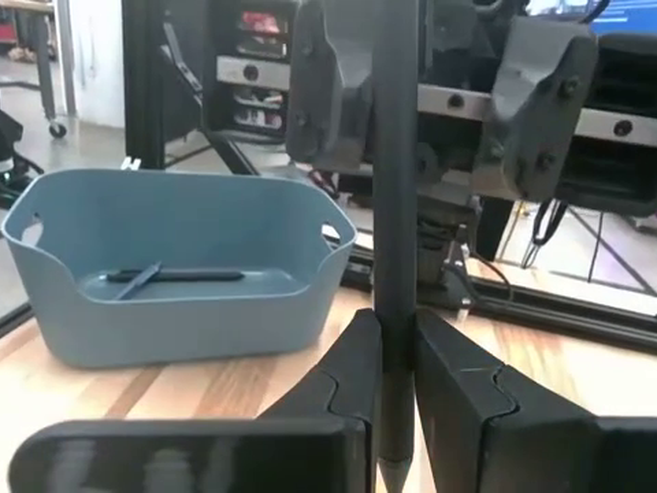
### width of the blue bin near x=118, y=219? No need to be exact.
24 centimetres, roughly.

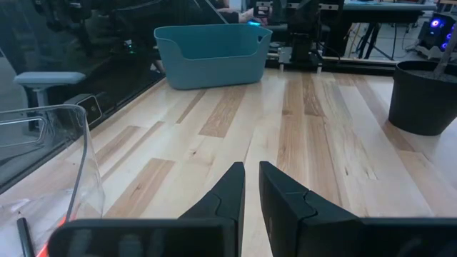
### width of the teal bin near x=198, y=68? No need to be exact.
24 centimetres, roughly.

